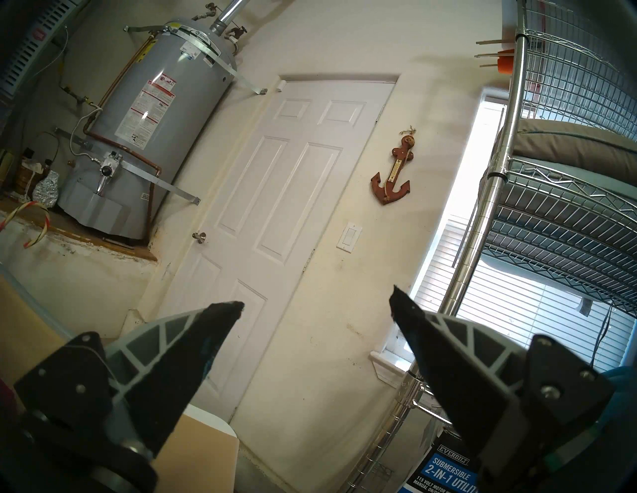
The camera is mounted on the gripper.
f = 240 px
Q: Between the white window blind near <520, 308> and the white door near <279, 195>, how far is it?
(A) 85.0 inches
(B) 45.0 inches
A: (B) 45.0 inches
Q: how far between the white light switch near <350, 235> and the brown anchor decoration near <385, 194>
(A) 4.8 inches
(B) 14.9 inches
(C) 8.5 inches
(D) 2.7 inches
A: (C) 8.5 inches
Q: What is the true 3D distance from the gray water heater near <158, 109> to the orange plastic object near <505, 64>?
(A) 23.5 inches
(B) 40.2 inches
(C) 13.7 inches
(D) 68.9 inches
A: (D) 68.9 inches
